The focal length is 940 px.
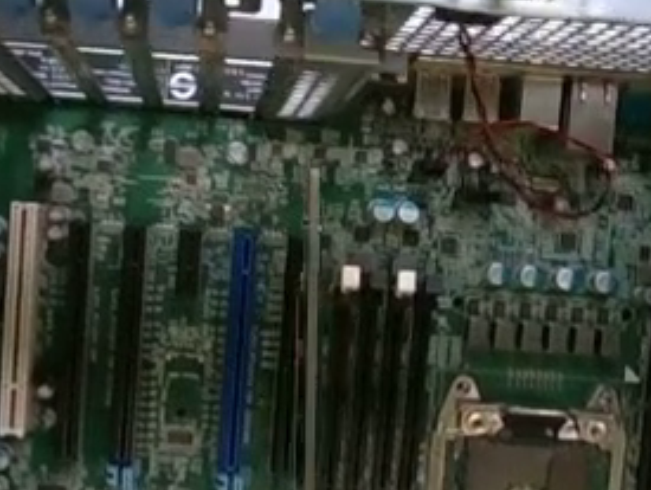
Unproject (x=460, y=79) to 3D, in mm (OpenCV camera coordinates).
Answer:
(48, -60, 352)

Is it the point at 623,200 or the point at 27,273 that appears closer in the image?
the point at 27,273

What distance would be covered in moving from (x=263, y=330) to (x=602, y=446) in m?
0.141

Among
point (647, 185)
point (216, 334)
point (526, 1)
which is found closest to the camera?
point (526, 1)

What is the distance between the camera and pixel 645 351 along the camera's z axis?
0.376 metres

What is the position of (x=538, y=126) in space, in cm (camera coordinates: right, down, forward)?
(7.6, -4.2, 34.9)

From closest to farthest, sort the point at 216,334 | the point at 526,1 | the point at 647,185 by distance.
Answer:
the point at 526,1 < the point at 216,334 < the point at 647,185

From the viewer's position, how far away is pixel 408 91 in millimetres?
361

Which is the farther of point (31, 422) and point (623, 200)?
point (623, 200)

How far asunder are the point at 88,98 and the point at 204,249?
0.230ft

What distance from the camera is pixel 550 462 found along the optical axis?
37.0cm

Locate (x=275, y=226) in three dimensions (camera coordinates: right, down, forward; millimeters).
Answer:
(-19, -7, 357)

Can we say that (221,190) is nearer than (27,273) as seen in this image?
No

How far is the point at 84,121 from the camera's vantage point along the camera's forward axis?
348 millimetres

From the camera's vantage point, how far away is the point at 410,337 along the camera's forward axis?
360 mm

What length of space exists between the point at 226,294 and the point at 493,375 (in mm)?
108

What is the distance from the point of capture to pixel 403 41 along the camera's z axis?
25.4cm

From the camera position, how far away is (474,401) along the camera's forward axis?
14.36 inches

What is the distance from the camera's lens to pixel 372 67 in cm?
25.9

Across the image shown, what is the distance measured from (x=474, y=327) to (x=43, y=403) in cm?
16.7

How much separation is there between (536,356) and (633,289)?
4.6cm

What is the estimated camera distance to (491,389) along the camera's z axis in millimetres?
367

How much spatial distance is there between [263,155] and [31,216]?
9.0cm
